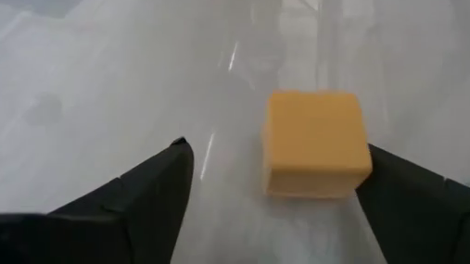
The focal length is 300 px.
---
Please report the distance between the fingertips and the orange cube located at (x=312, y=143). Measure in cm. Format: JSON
{"value_cm": 2.2}

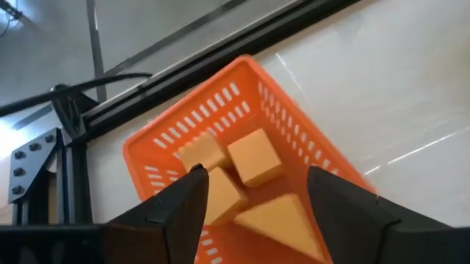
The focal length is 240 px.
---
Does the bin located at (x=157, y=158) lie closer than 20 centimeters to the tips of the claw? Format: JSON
{"value": true}

